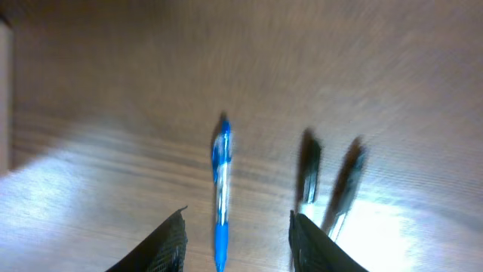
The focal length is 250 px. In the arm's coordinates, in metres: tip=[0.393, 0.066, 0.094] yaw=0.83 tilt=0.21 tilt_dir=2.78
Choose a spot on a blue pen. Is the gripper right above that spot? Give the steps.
Blue pen: pixel (222, 144)
Spot straight below the gripper: (250, 146)
Gap right in the picture ~ -0.023 m
Gap up in the picture ~ 0.002 m
Picture right, in the arm's axes = (cos(yaw), sin(yaw)) = (cos(0.83), sin(0.83)) = (0.675, 0.738)
Picture up, in the arm's axes = (-sin(yaw), cos(yaw)) = (-0.738, 0.675)
Move = gap right * picture right + gap up * picture up = -0.023 * (0.675, 0.738) + 0.002 * (-0.738, 0.675) = (-0.017, -0.016) m
Target = tip + move = (0.393, 0.066) + (-0.017, -0.016) = (0.376, 0.050) m
Length of the move = sqrt((-0.017)**2 + (-0.016)**2) = 0.023 m
Lined up (within 0.02 m)? 0.023 >= 0.02, so no
